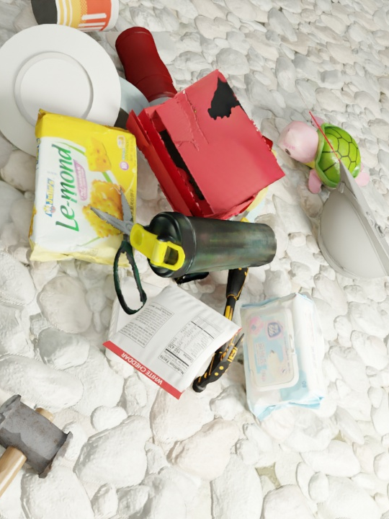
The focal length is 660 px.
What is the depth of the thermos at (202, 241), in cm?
98.0
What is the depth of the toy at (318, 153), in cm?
139.5
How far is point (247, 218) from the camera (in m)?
1.190
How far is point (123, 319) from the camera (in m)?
0.933
